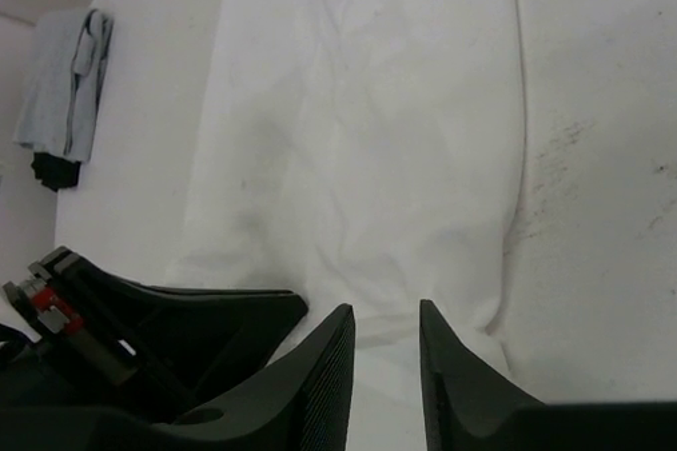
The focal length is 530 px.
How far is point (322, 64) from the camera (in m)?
0.317
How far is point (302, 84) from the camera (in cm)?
33.0
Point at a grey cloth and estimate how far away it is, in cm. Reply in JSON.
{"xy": [63, 82], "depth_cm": 63.2}
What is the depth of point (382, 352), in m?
0.259
